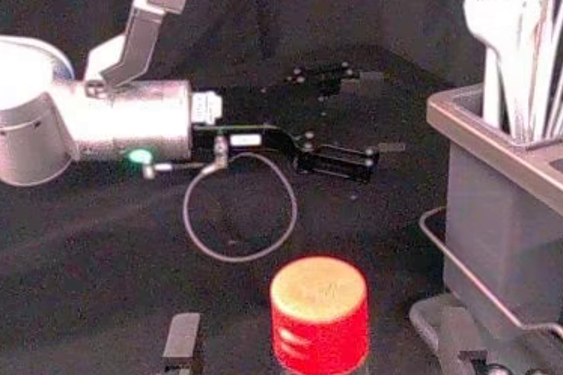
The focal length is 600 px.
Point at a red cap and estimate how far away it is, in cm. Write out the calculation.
Position in the image: (319, 294)
Edge pixels: (272, 319), (365, 316)
Size in the image = sqrt((365 - 272)^2 + (319 - 316)^2) = 93 px
Physical size ≈ 2.7 cm
Distance from the camera = focal length * physical size / size in the image = 600 * 2.7 / 93 = 17.4 cm
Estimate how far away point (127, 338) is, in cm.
39.1
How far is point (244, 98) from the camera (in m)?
0.439
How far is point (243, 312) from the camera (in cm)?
40.7
